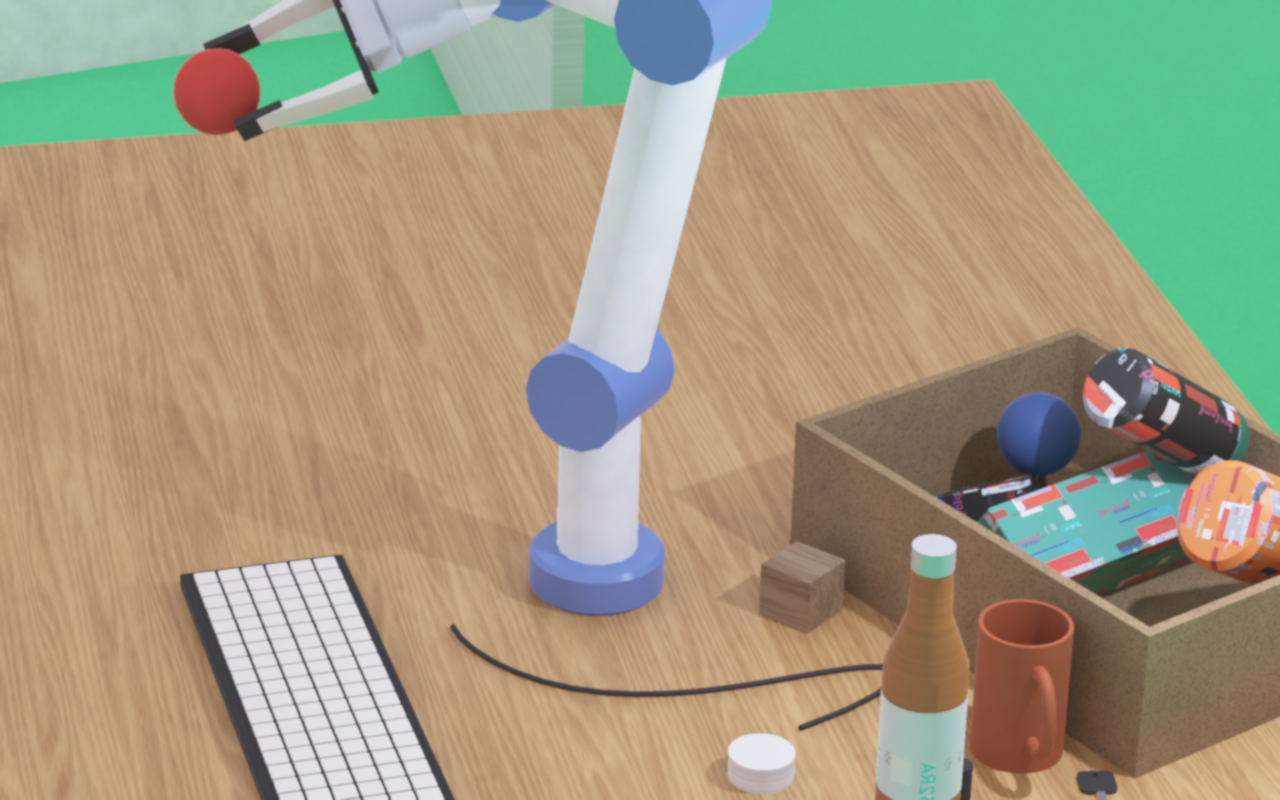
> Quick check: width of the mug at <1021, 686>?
7 centimetres
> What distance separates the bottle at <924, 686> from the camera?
264 centimetres
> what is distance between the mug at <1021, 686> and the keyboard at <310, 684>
53 centimetres
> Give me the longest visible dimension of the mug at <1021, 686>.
13 centimetres
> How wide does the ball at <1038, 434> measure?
7 centimetres
